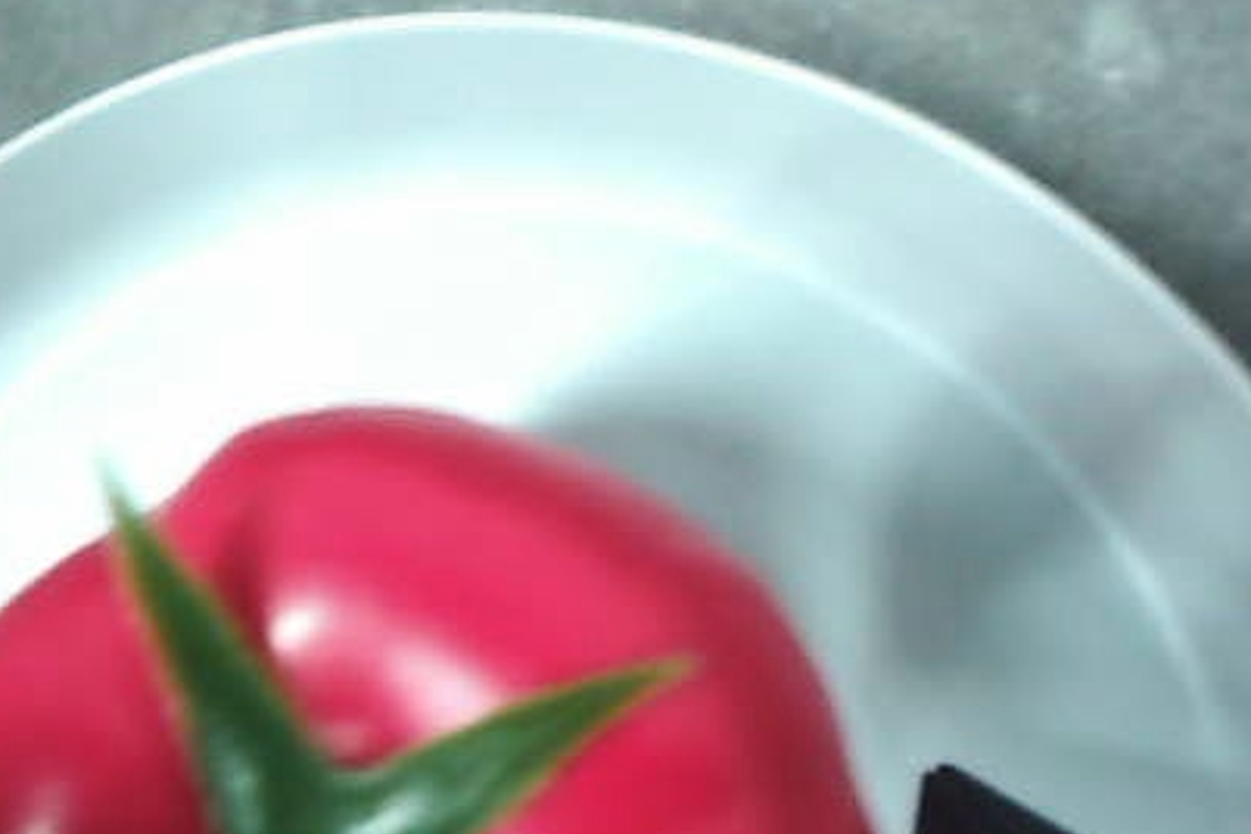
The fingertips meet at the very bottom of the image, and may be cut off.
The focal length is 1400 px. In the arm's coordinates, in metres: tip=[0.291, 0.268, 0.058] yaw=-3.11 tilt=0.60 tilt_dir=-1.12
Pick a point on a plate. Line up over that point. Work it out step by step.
Plate: at (1075, 577)
Spot straight below the gripper: (443, 815)
Error right in the picture: about 0.056 m
Error up in the picture: about 0.022 m
Picture right, in the arm's axes = (cos(yaw), sin(yaw)) = (cos(-3.11), sin(-3.11)) = (-1.000, -0.032)
Picture up, in the arm's axes = (-sin(yaw), cos(yaw)) = (0.032, -1.000)
Move = error right * picture right + error up * picture up = 0.056 * (-1.000, -0.032) + 0.022 * (0.032, -1.000) = (-0.055, -0.024) m
Goal = tip + move = (0.291, 0.268) + (-0.055, -0.024) = (0.236, 0.244) m
Length of the move = sqrt((-0.055)^2 + (-0.024)^2) = 0.060 m
Already lined up (within 0.02 m)? 0.060 >= 0.02, so no
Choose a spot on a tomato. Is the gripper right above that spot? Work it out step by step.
Tomato: at (431, 574)
Spot straight below the gripper: (443, 815)
Error right in the picture: about 0.009 m
Error up in the picture: about 0.018 m
Picture right, in the arm's axes = (cos(yaw), sin(yaw)) = (cos(-3.11), sin(-3.11)) = (-1.000, -0.032)
Picture up, in the arm's axes = (-sin(yaw), cos(yaw)) = (0.032, -1.000)
Move = error right * picture right + error up * picture up = 0.009 * (-1.000, -0.032) + 0.018 * (0.032, -1.000) = (-0.008, -0.018) m
Goal = tip + move = (0.291, 0.268) + (-0.008, -0.018) = (0.283, 0.250) m
Length of the move = sqrt((-0.008)^2 + (-0.018)^2) = 0.01970 m
Lined up (within 0.02 m)? 0.01970 < 0.02, so yes
